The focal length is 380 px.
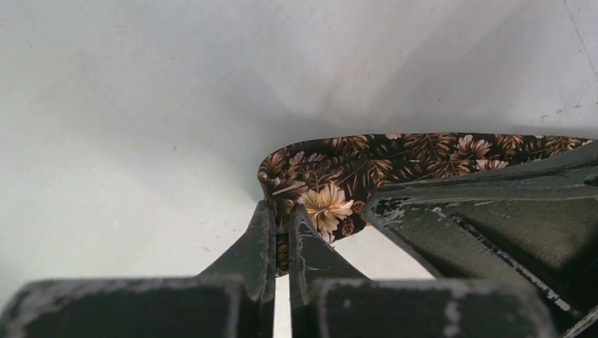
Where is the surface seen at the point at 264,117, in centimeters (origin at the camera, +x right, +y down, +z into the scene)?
(-1.5, -2.2, 16.0)

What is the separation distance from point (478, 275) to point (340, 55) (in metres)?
0.104

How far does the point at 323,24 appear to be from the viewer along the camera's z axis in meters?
0.156

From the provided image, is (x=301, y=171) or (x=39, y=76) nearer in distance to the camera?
(x=39, y=76)

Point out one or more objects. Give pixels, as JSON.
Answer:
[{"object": "tie", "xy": [374, 162]}]

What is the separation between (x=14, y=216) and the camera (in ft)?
0.451

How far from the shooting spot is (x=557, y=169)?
136mm

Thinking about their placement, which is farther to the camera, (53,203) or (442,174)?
(442,174)

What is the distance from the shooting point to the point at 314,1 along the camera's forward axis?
151 mm

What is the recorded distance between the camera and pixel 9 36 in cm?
11.9

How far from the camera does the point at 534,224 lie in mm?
127

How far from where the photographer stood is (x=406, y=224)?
14.6 centimetres

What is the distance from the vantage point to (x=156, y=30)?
0.439ft

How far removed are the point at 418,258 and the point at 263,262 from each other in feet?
0.277

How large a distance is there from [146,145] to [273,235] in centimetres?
7.0

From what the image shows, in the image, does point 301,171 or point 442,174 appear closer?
point 301,171

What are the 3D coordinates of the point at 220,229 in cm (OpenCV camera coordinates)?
(-3.6, 2.7, 17.0)

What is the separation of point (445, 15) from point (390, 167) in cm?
7.5
